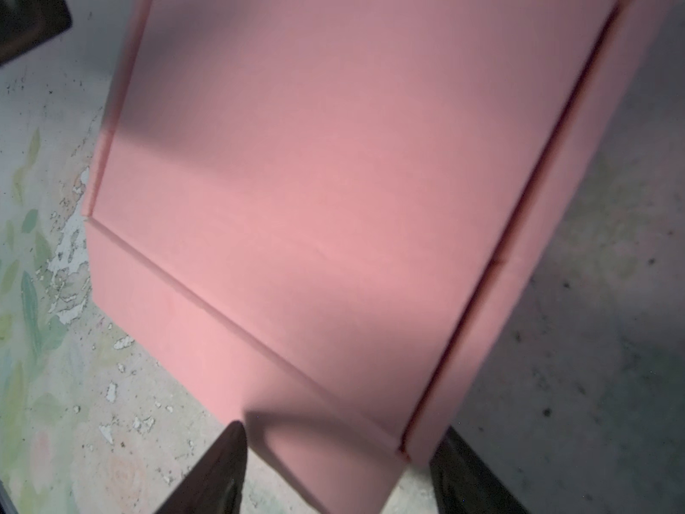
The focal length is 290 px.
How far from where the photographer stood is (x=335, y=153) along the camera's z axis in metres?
0.076

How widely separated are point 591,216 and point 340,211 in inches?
3.10

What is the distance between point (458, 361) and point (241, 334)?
6.2 centimetres

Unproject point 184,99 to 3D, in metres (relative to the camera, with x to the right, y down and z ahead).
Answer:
(-0.053, -0.049, 0.098)

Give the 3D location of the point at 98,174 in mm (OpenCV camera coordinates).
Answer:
(-99, -31, 115)

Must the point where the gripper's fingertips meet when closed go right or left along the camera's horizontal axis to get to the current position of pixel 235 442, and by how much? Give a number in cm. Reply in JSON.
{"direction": "left", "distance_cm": 2.7}

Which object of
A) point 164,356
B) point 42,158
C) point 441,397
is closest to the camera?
point 441,397

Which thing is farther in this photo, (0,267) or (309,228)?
(0,267)

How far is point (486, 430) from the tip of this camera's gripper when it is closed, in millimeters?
53

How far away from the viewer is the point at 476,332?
0.064 m

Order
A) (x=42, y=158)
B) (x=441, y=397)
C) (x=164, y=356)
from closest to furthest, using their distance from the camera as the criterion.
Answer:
(x=441, y=397) < (x=164, y=356) < (x=42, y=158)

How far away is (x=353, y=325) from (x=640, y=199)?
0.299 feet

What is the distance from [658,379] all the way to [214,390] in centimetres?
13.5

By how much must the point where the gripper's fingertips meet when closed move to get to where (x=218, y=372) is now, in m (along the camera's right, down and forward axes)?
(-0.038, -0.018, 0.002)

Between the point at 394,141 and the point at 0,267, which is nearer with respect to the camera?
the point at 394,141

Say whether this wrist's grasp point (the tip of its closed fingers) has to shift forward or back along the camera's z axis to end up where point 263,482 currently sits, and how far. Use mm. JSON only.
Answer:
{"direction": "forward", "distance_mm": 37}

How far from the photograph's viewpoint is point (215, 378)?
3.76 inches

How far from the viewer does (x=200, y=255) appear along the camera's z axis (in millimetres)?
94

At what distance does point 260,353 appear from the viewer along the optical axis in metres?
0.085

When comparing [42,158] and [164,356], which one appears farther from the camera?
[42,158]

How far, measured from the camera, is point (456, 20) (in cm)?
6.6

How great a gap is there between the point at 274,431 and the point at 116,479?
0.540ft

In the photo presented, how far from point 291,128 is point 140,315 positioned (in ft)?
0.304

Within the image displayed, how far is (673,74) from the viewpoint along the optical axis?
0.088m

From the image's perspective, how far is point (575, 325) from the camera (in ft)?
0.302

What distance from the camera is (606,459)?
0.087 m

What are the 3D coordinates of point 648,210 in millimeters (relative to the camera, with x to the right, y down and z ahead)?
(88, -13, 88)
